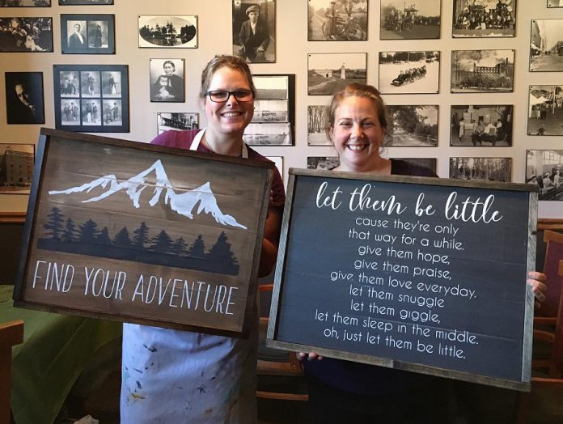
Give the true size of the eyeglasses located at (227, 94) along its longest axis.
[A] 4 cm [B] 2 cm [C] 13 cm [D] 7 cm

[C]

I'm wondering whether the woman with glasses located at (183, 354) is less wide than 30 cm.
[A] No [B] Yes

[A]

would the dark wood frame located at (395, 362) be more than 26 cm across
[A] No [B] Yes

[B]

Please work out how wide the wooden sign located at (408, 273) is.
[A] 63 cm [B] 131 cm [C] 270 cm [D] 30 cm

[A]

